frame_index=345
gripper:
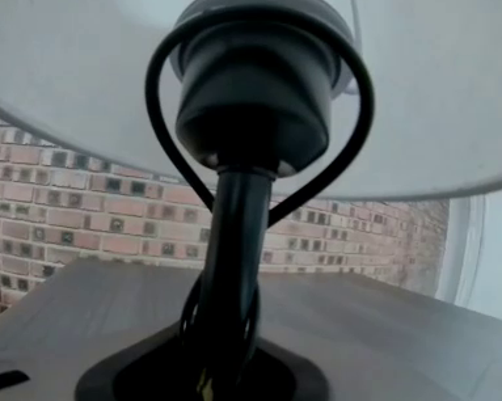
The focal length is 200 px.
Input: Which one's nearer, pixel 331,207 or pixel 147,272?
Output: pixel 147,272
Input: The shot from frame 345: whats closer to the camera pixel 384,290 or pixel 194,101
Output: pixel 194,101
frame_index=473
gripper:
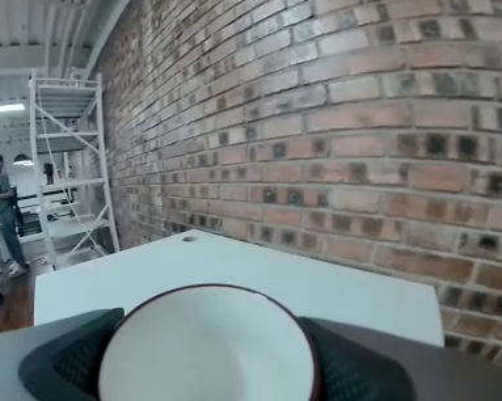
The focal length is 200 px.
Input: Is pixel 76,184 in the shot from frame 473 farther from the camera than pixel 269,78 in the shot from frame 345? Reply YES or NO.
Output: YES
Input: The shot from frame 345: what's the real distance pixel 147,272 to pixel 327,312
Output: 0.469 m
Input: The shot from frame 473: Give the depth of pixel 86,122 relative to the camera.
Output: 1.826 m
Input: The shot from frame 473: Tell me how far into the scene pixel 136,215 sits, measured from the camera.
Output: 1.197 m
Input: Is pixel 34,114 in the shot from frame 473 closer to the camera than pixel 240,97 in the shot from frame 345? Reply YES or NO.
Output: NO
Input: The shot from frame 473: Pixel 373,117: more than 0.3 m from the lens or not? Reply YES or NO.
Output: YES
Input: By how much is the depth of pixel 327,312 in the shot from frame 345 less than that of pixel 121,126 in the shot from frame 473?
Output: 0.753 m
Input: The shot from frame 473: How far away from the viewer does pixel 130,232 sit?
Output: 1.336 m
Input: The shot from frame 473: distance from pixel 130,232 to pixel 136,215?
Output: 0.259 m
